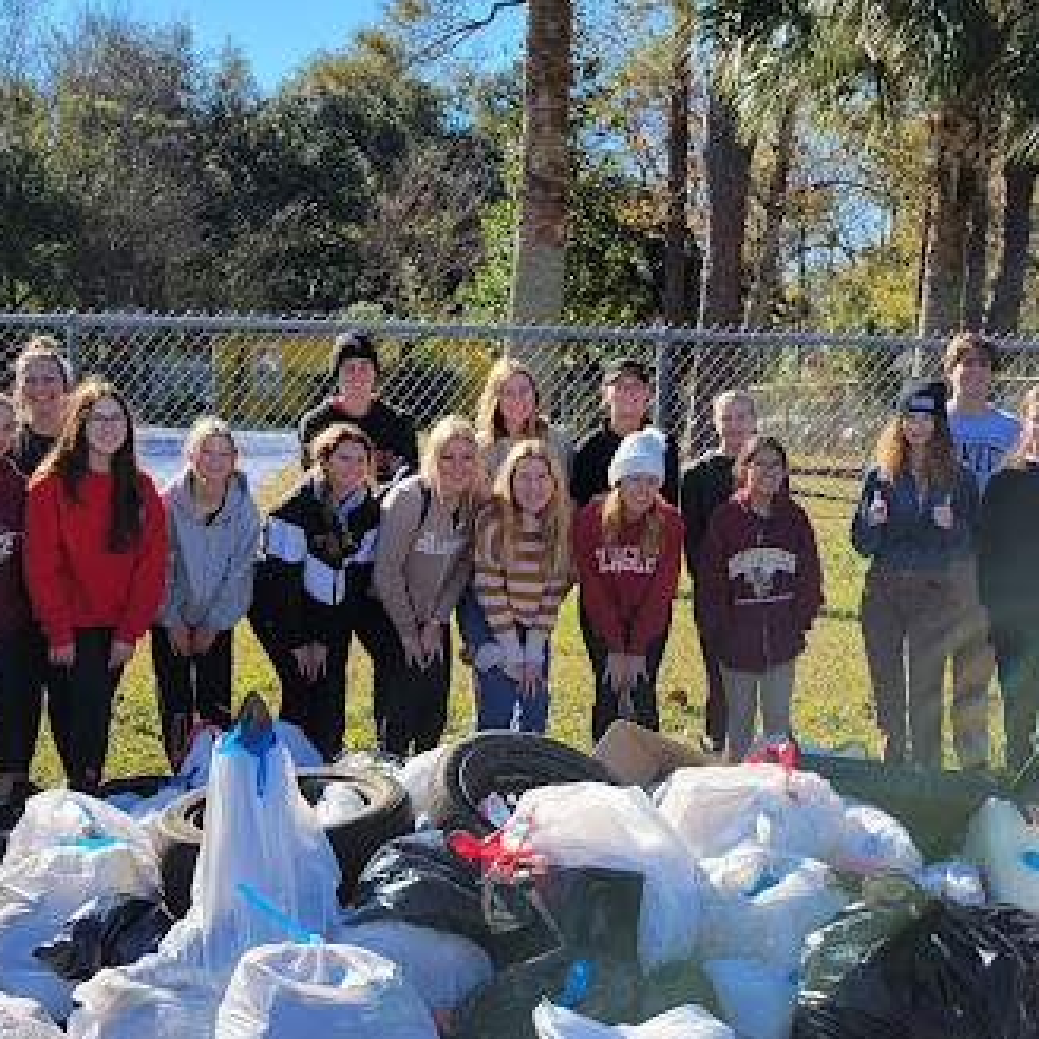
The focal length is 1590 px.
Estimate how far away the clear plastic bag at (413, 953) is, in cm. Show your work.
Endpoints: (347, 925), (454, 1006)
Physical size ≈ 35.3 cm
Size in the image = √((454 − 347)² + (1006 − 925)²) = 134 px
Distance = focal length × physical size ÷ size in the image = 1590 × 35.3 ÷ 134 = 418.9 cm
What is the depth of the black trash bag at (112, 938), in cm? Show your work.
Endpoints: (43, 965), (162, 903)
Physical size ≈ 37.5 cm
Size in the image = √((162 − 43)² + (965 − 903)²) = 134 px
Distance = focal length × physical size ÷ size in the image = 1590 × 37.5 ÷ 134 = 445.0 cm
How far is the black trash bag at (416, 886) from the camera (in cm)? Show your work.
Endpoints: (346, 906), (482, 906)
Physical size ≈ 36.2 cm
Size in the image = 482 − 346 = 136 px
Distance = focal length × physical size ÷ size in the image = 1590 × 36.2 ÷ 136 = 423.2 cm
